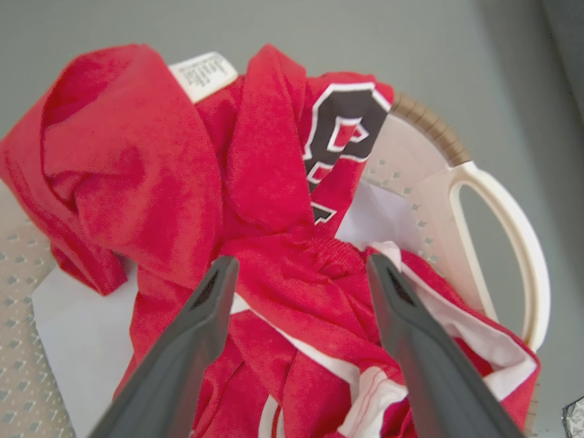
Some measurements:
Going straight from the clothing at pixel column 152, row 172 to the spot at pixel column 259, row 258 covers 0.071 m.
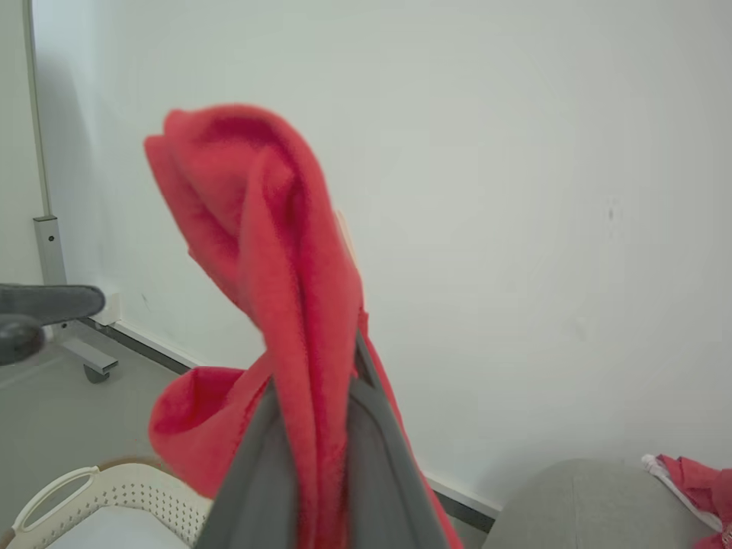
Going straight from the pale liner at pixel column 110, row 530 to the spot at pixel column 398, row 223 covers 0.639 m.
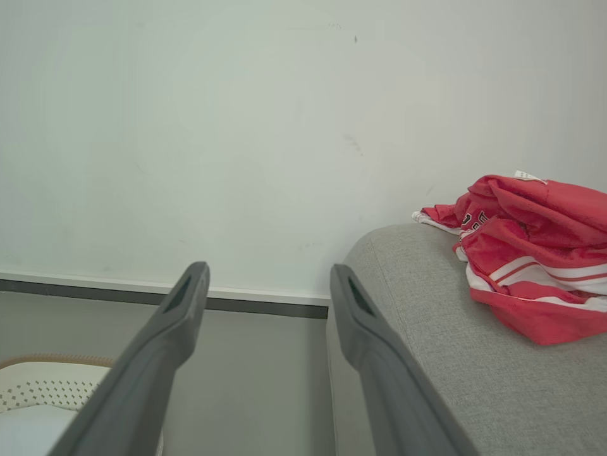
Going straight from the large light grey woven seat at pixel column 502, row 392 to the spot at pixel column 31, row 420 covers 0.631 m.
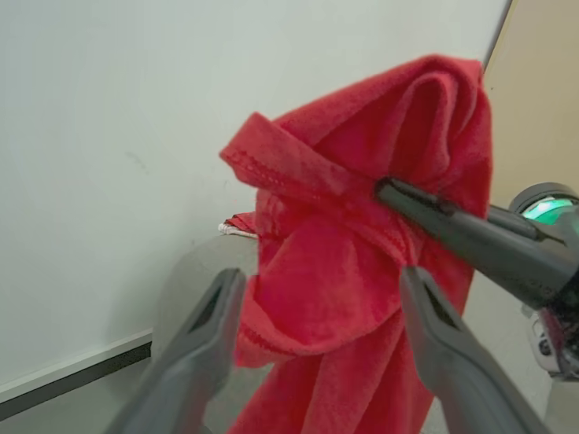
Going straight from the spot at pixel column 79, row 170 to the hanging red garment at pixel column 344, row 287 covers 0.539 m.
